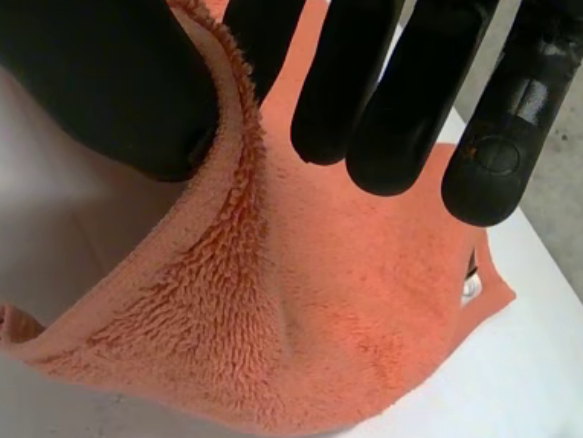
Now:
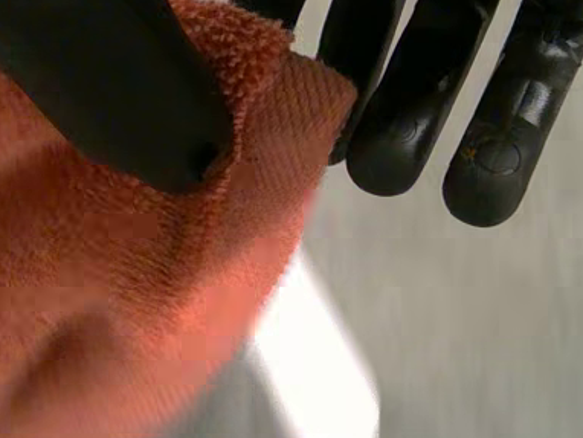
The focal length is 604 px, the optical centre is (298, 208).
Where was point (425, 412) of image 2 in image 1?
out of view
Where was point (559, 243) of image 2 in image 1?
out of view
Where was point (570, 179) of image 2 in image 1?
out of view
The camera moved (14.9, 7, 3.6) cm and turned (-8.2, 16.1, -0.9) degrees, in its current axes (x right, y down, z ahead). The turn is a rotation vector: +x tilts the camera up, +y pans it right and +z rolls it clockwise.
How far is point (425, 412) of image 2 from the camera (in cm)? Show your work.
In image 1: out of view, so can't triangulate
Depth ≈ 67.9 cm
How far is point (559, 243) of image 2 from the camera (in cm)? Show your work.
In image 1: out of view, so can't triangulate
Depth ≈ 59.5 cm
